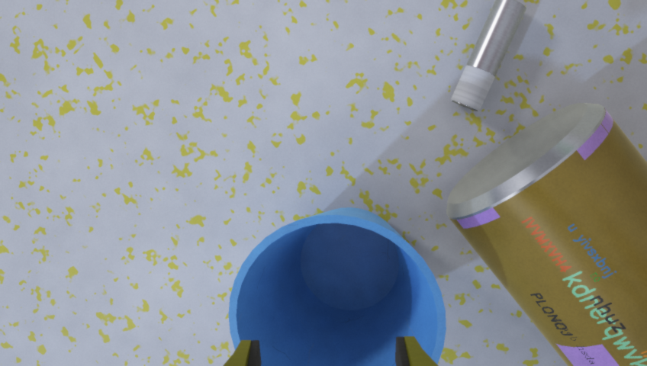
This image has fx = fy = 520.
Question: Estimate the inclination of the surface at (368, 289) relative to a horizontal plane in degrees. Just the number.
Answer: 0

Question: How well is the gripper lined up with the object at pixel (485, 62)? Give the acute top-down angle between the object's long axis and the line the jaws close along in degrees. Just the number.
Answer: 66

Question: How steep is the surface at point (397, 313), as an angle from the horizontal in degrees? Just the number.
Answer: 81

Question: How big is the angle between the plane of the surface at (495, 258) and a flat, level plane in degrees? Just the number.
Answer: 61

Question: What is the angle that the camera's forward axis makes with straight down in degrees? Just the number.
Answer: 11

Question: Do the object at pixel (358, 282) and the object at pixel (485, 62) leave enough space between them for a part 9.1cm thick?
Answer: No

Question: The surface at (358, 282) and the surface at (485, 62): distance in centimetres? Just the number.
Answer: 12.3

